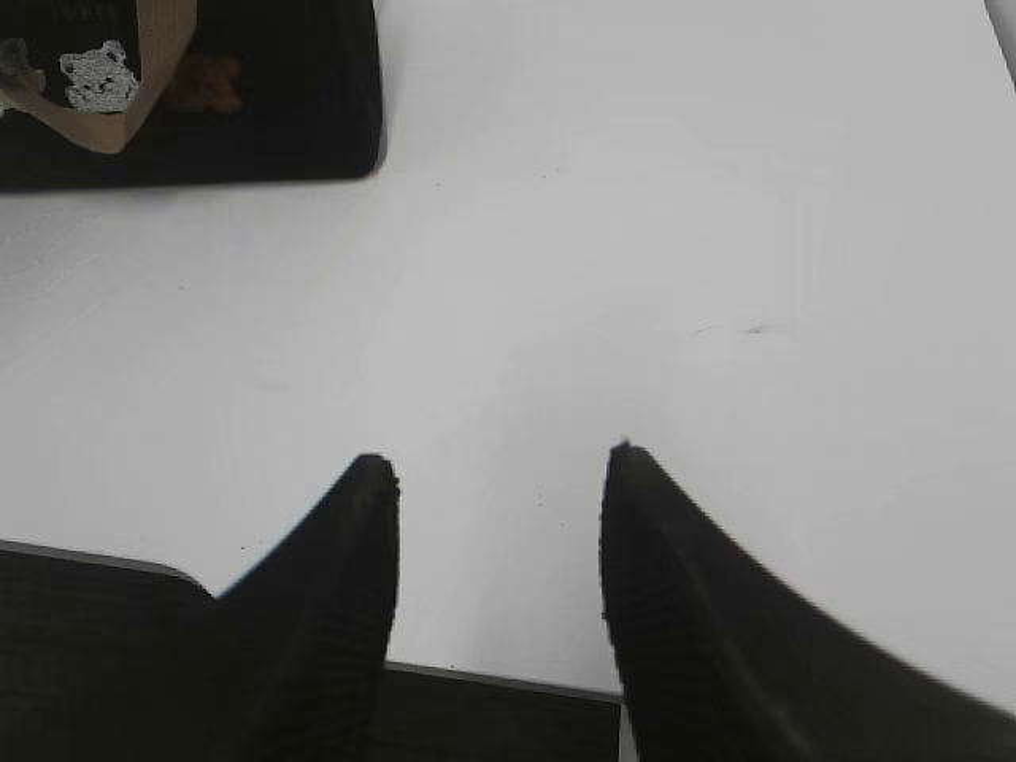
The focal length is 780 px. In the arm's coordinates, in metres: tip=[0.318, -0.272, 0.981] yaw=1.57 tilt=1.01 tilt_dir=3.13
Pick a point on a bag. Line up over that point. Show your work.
Bag: pixel (111, 86)
Spot straight below the gripper: (486, 724)
Error right in the picture: about -0.184 m
Error up in the picture: about 0.278 m
Picture right, in the arm's axes = (cos(yaw), sin(yaw)) = (cos(1.57), sin(1.57)) = (0.001, 1.000)
Picture up, in the arm's axes = (-sin(yaw), cos(yaw)) = (-1.000, 0.001)
Move = error right * picture right + error up * picture up = -0.184 * (0.001, 1.000) + 0.278 * (-1.000, 0.001) = (-0.278, -0.184) m
Goal = tip + move = (0.318, -0.272) + (-0.278, -0.184) = (0.040, -0.456) m
Length of the move = sqrt((-0.278)^2 + (-0.184)^2) = 0.333 m
Lined up already (within 0.02 m)? 0.333 >= 0.02, so no
